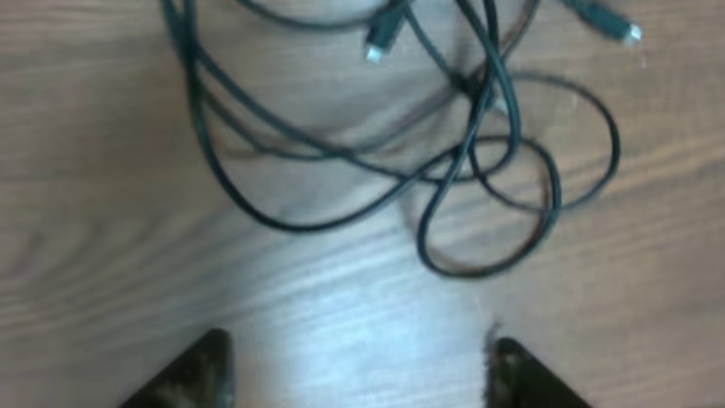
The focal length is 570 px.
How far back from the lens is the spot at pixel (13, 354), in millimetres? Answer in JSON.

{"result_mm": 319}

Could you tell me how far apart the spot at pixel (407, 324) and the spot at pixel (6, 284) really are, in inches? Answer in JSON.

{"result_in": 8.6}

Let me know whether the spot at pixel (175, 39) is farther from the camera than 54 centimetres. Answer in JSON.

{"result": false}

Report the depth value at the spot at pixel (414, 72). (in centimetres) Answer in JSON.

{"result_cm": 28.9}

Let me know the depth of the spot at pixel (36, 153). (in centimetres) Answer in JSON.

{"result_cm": 28.1}

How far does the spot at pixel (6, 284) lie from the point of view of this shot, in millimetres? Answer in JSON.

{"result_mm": 304}

